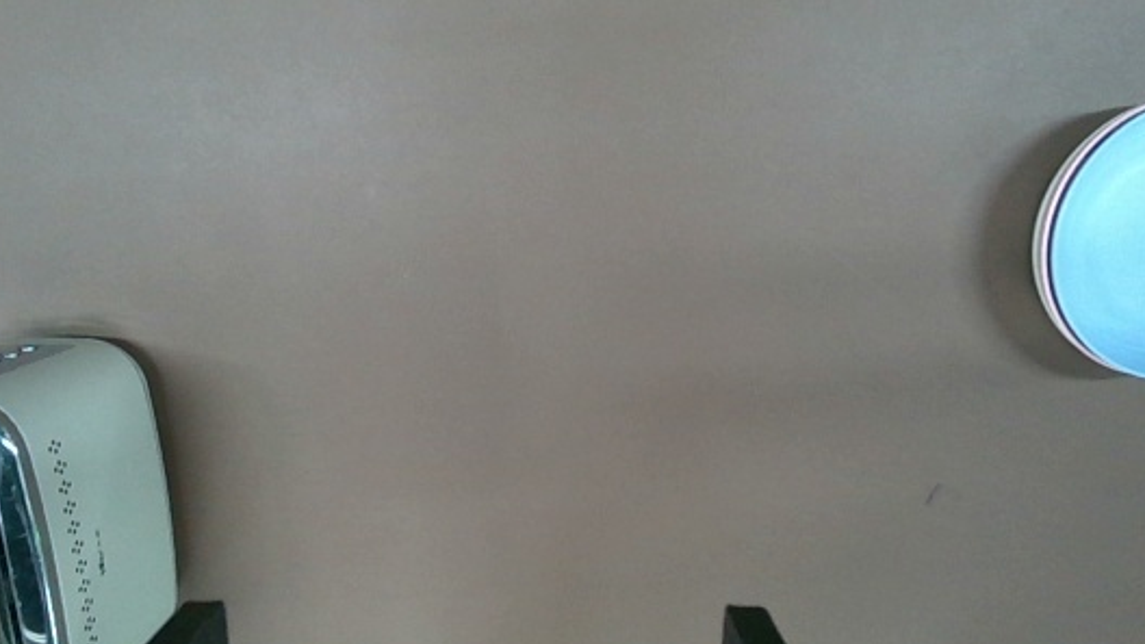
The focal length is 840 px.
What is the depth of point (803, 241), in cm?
62.2
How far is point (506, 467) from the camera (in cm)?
65.7
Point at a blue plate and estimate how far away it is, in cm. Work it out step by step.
Location: (1135, 215)
Edge pixels: (1131, 118), (1131, 374)
Apparent size = 374 - 118 = 256 px
Physical size ~ 18.0 cm
Depth = focal length * physical size / apparent size = 840 * 18.0 / 256 = 59.1 cm
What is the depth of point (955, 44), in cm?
59.5
